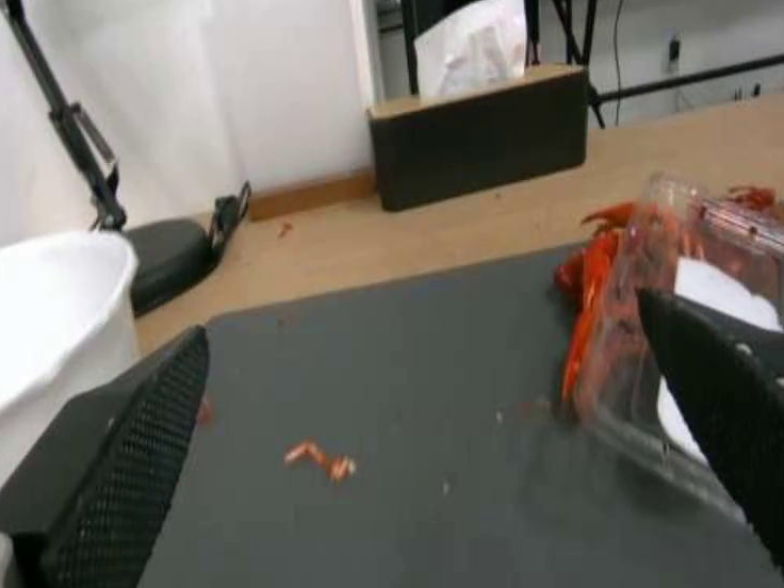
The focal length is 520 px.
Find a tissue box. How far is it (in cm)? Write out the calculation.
Pixel: (513, 131)
Edges: (375, 160), (587, 109)
Size in the image = √((587 − 375)² + (160 − 109)²) = 218 px
Physical size ≈ 22.6 cm
Distance from the camera = focal length × physical size / size in the image = 520 × 22.6 / 218 = 53.9 cm
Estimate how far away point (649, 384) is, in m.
0.234
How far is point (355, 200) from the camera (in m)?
0.608
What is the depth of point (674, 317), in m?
0.104
